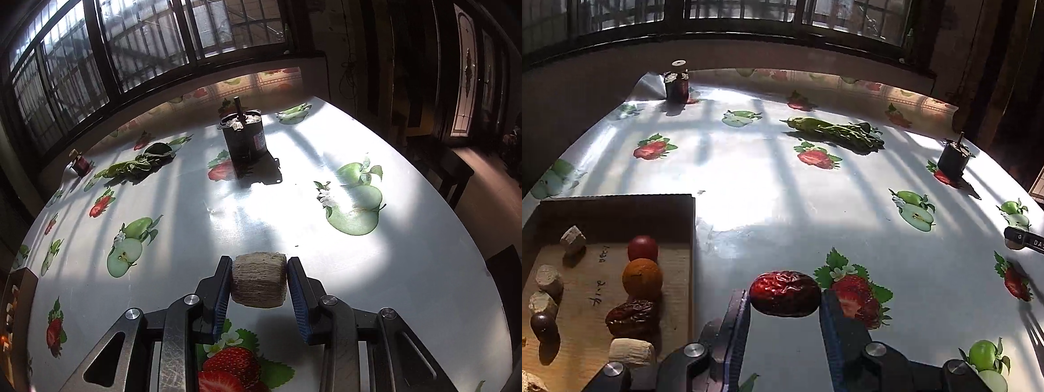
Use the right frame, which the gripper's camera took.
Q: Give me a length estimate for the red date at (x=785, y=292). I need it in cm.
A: About 3.1 cm
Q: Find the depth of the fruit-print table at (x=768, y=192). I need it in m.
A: About 0.346 m
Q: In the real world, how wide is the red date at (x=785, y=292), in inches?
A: About 0.8 in
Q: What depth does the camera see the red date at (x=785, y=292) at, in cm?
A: About 11.4 cm
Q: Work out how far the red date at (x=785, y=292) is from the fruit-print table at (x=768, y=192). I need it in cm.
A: About 24.3 cm
